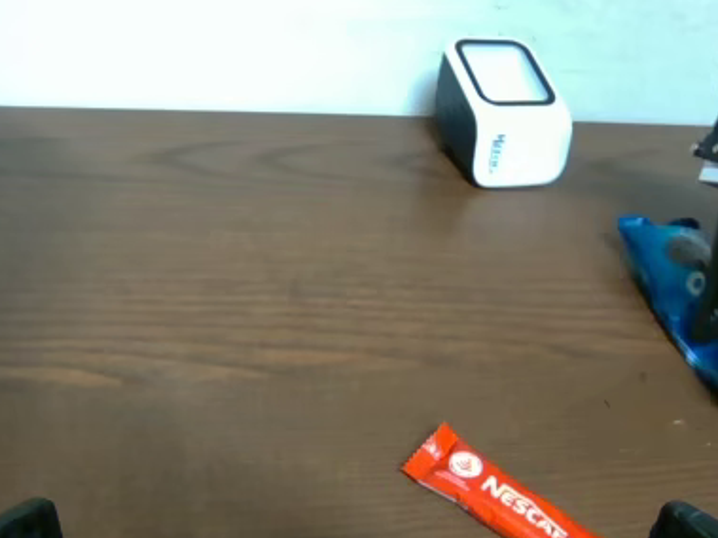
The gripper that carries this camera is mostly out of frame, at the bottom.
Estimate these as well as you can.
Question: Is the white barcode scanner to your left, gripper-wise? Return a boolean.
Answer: false

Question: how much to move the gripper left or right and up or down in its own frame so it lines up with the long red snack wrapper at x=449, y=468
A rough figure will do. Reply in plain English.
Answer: Aligning the claw with the long red snack wrapper at x=449, y=468 in gripper coordinates takes 5 centimetres right and 11 centimetres down.

